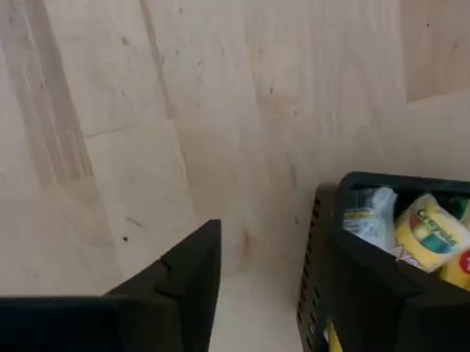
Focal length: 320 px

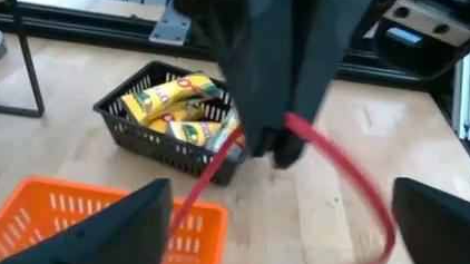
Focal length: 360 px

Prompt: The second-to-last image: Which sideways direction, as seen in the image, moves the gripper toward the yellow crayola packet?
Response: Right.

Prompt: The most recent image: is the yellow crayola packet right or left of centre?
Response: Left.

